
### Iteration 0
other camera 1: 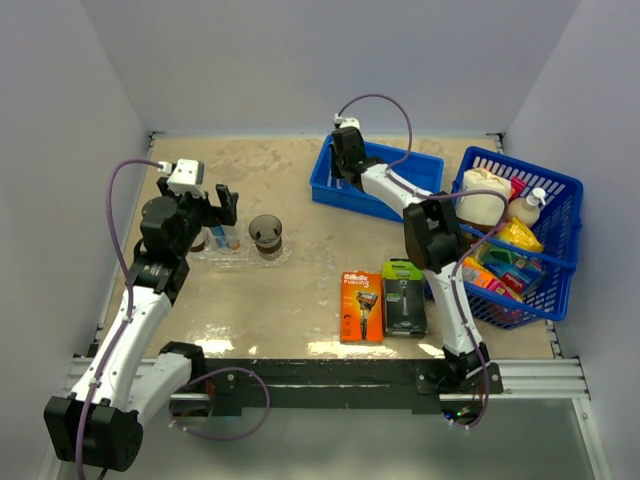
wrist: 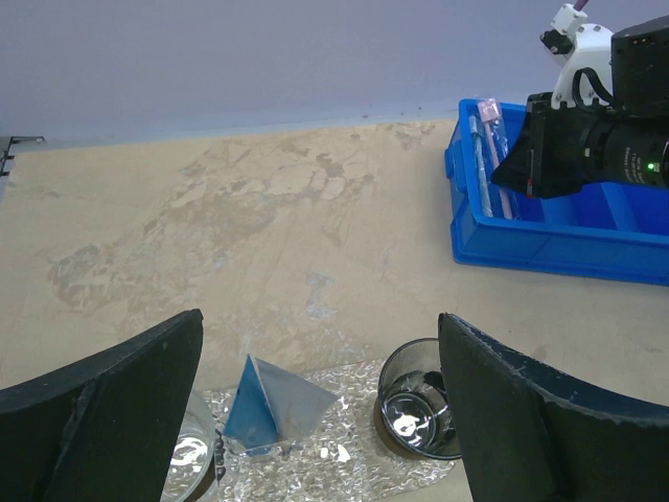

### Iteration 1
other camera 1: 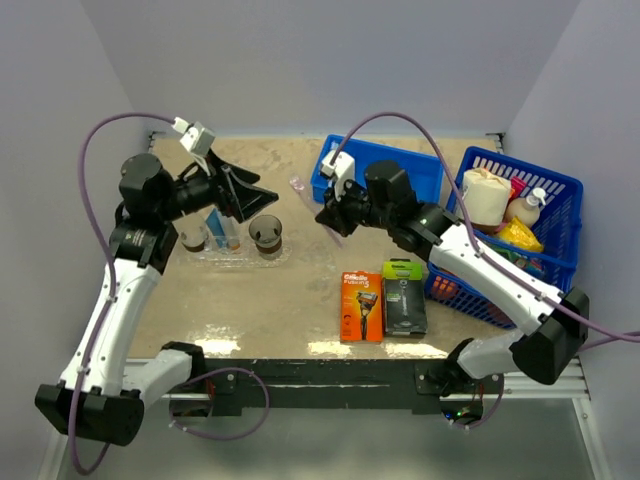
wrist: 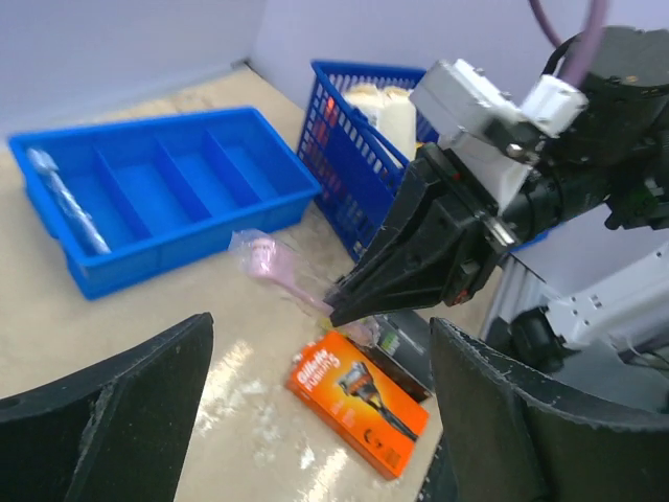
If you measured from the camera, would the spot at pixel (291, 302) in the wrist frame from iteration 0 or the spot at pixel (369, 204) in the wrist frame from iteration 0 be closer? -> The spot at pixel (291, 302) in the wrist frame from iteration 0
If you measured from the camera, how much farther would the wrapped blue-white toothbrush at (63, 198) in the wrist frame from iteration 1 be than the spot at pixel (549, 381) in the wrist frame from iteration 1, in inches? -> 15.5 inches
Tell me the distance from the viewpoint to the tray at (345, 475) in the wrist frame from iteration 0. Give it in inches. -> 13.6 inches
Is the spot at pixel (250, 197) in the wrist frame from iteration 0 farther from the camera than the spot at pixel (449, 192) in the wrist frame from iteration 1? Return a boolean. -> True
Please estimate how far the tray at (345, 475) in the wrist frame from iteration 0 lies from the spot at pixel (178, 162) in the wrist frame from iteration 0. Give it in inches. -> 16.5 inches
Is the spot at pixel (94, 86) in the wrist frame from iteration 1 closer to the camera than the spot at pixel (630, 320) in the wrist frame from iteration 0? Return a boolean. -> False
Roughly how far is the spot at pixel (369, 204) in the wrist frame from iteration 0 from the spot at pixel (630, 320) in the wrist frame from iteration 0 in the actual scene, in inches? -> 12.8 inches
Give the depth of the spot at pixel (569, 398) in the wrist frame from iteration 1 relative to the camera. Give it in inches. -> 3.0 inches
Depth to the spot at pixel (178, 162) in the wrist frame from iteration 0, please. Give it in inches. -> 20.8 inches
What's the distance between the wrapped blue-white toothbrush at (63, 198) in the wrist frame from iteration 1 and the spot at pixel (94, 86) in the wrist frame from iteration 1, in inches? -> 10.3 inches
